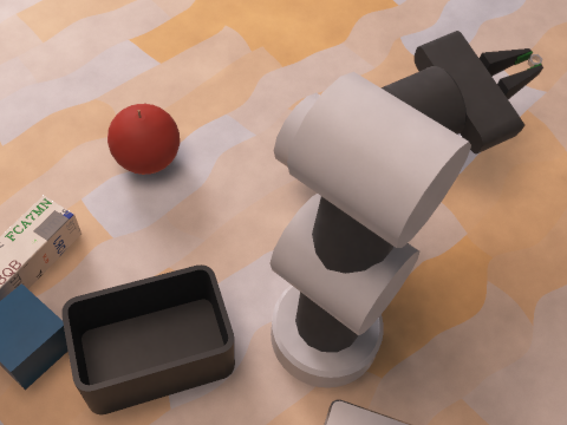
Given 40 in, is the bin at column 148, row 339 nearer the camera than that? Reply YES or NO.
YES
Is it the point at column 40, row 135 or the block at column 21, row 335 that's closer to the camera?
That would be the block at column 21, row 335.
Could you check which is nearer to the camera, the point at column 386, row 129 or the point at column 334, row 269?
The point at column 386, row 129.
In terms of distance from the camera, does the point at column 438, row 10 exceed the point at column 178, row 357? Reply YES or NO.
YES
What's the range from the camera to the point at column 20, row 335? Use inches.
Roughly 23 in.
